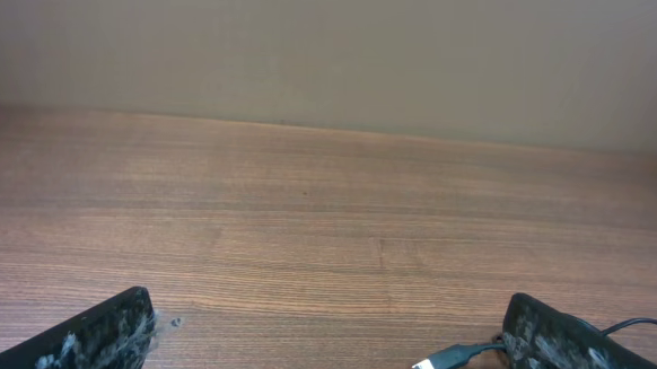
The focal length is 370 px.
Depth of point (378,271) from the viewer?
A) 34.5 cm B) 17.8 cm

A

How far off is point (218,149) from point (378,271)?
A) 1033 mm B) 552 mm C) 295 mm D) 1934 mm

C

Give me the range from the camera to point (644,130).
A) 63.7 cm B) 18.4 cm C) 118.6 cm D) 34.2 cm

A

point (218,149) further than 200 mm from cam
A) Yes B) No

A

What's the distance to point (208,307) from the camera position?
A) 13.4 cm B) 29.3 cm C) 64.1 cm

B

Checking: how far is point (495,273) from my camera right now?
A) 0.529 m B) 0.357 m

B

